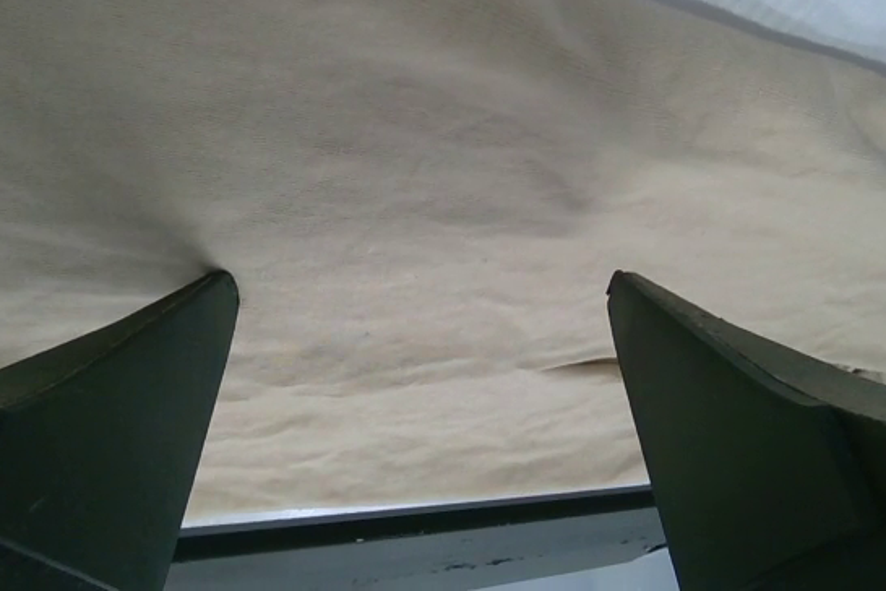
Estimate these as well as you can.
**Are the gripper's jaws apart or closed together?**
Apart

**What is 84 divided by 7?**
84 divided by 7 is 12.

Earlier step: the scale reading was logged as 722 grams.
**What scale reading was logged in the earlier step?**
722 grams

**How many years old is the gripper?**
The photo doesn't show how old the gripper is, so I can't tell.

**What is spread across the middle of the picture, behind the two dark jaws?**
A tan cloth

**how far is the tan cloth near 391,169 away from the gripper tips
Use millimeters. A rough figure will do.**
The distance from the fingertips to the tan cloth near 391,169 is 28 mm.

